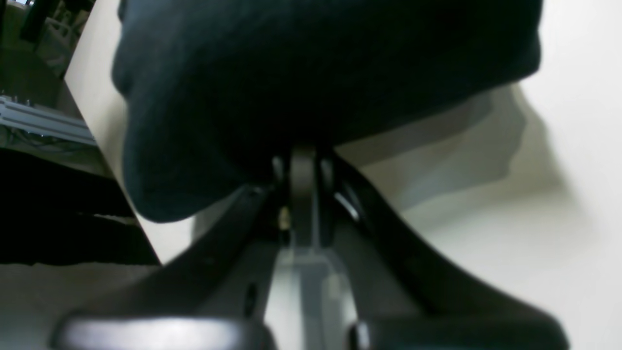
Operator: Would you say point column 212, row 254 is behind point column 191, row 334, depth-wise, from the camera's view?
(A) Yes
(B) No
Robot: (A)
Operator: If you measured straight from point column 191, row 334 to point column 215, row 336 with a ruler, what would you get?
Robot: 0.3 centimetres
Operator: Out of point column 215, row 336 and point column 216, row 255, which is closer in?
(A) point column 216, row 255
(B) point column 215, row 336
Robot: (B)
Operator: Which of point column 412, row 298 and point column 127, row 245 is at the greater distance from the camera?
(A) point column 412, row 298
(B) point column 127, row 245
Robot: (B)
